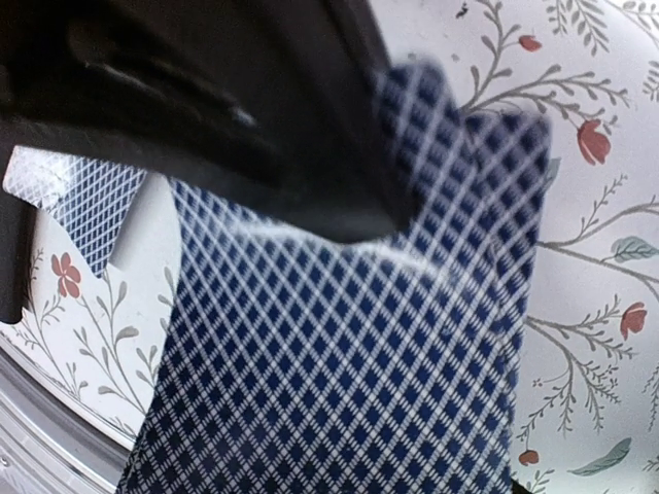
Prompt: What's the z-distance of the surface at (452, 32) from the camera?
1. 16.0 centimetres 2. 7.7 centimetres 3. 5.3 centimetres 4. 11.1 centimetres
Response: 2

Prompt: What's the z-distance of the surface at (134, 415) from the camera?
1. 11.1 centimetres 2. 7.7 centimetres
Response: 1

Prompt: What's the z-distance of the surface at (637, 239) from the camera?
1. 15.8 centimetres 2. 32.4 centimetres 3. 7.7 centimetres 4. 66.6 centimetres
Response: 3

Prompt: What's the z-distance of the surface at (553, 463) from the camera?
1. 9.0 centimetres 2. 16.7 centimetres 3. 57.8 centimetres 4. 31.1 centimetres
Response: 1

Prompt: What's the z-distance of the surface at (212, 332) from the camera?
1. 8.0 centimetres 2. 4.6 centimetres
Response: 1

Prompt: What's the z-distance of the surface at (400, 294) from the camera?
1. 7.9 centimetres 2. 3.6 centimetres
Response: 1

